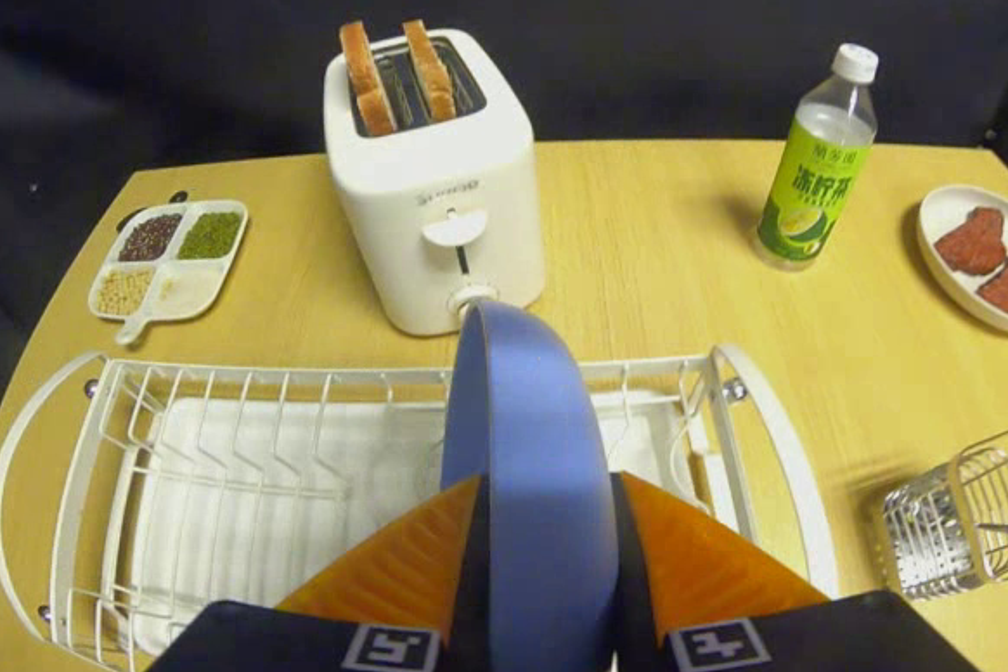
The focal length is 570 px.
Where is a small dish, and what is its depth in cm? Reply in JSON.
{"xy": [951, 200], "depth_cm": 50.6}
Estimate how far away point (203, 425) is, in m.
0.324
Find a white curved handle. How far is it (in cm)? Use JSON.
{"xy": [797, 471], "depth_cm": 20.1}
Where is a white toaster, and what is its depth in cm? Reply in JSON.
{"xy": [437, 182], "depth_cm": 30.0}
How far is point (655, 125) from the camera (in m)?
0.651
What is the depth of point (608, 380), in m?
0.372
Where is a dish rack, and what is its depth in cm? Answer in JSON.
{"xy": [243, 463], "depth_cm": 30.8}
